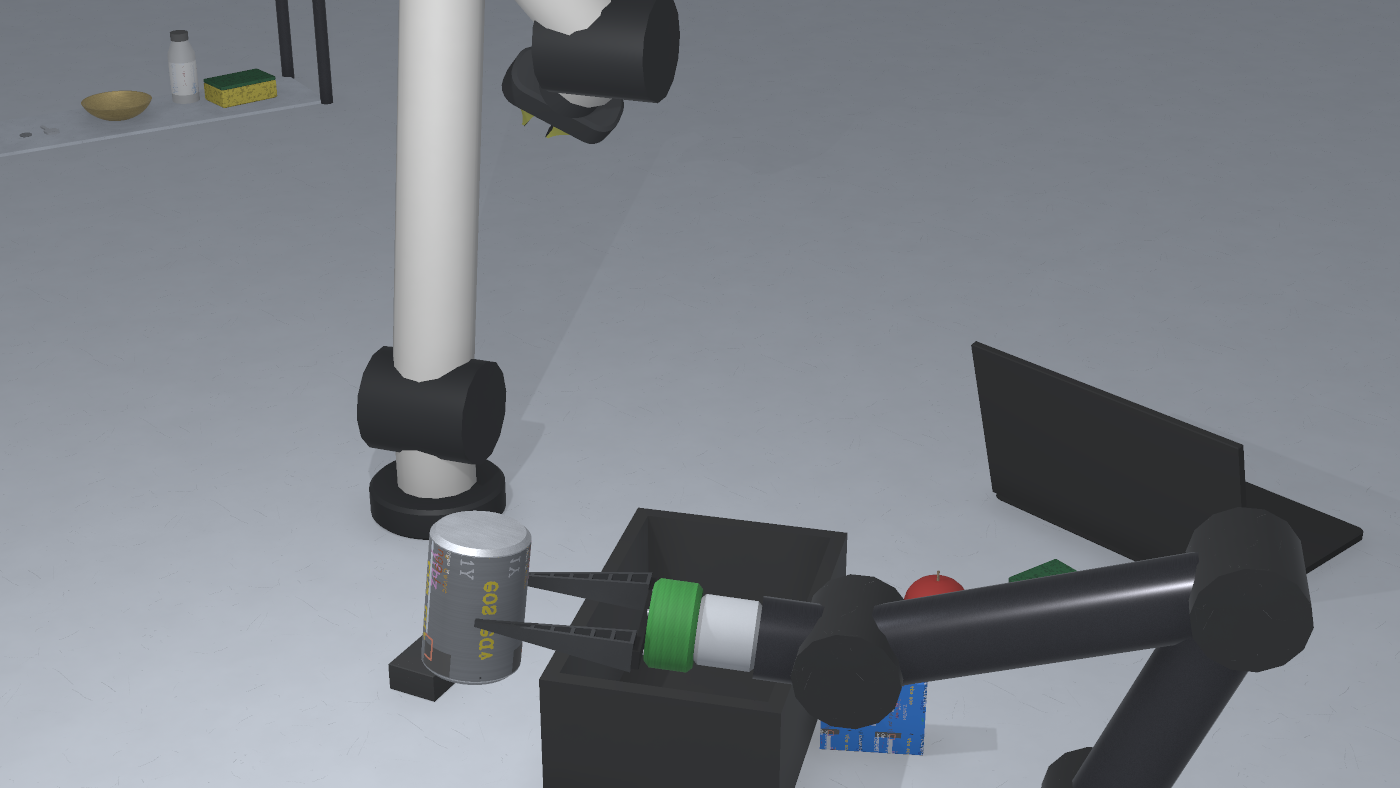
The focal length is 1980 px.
1. Give the depth of the can @ (x=471, y=590) relative to the camera. A rough figure will do.
1.4 m
2. Can you estimate how far the laptop @ (x=1121, y=466) is from the can @ (x=471, y=590)? A rough figure will do.
0.8 m
3. How far is the laptop @ (x=1121, y=466) from me, looking through this camera? A rough figure will do.
1.9 m
